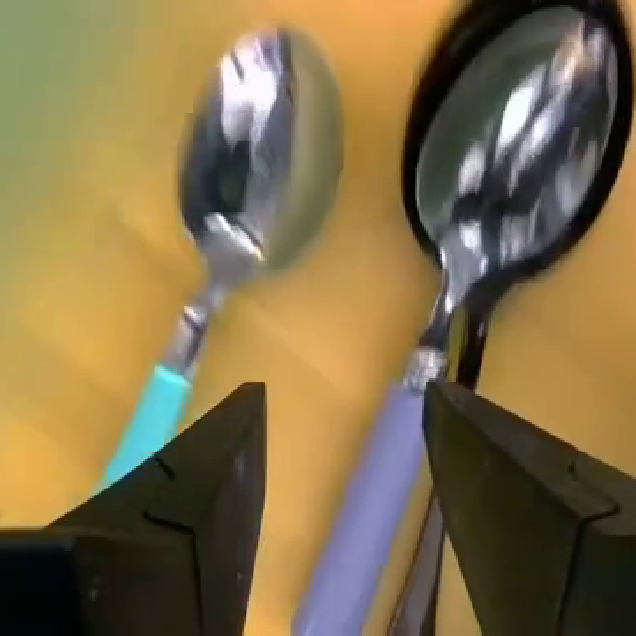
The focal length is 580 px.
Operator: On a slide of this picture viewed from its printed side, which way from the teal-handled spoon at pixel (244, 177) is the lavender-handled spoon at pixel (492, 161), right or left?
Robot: Right.
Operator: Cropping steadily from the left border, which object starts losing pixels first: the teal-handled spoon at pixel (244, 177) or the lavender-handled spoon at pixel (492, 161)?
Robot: The teal-handled spoon.
